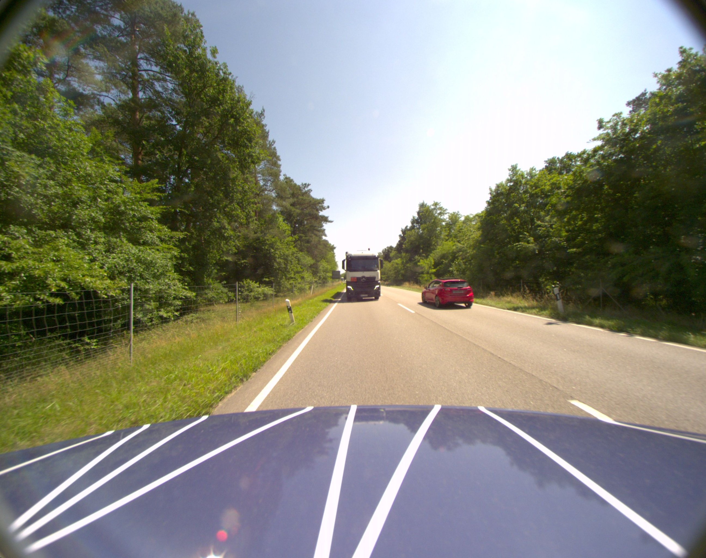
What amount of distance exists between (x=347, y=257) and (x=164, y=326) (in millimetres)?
11121

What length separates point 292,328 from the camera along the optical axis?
26.7 feet

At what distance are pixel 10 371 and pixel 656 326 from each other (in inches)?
694

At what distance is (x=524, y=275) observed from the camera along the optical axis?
17735 millimetres

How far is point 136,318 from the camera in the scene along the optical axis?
8.97m

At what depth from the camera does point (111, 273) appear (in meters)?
7.30

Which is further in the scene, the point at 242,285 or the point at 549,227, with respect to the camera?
the point at 242,285

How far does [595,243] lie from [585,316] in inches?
229

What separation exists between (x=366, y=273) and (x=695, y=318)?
1482 centimetres

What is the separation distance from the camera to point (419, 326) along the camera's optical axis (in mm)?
8428

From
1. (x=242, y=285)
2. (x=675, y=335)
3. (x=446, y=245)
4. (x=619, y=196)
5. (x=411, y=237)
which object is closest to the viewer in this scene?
(x=675, y=335)

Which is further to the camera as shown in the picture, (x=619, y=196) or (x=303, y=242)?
(x=303, y=242)

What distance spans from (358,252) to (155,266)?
11968mm

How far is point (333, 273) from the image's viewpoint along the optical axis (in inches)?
2636

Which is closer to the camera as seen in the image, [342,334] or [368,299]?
[342,334]

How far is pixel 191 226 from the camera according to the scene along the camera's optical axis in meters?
17.8

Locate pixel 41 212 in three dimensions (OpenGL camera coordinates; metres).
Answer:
(-8.12, 1.78, -6.42)

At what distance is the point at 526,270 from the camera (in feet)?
60.0

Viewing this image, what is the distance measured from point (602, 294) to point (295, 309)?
14.3m

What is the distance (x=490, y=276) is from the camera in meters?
20.2

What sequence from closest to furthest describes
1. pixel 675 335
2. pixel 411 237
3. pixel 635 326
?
pixel 675 335 → pixel 635 326 → pixel 411 237

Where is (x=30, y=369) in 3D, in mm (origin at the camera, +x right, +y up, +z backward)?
(-7434, -2001, -5686)

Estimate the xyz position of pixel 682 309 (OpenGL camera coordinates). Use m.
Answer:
(11.59, -0.97, -8.75)
